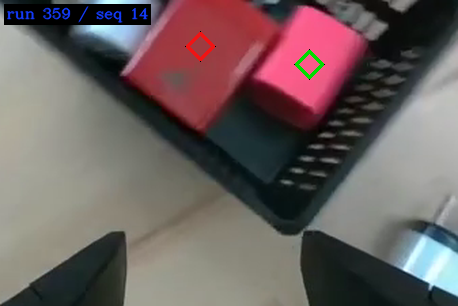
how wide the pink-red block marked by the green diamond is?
Roughly 32 mm
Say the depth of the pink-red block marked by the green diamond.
Roughly 179 mm
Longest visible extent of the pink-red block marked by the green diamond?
Roughly 46 mm
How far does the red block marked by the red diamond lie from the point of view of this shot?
Roughly 185 mm
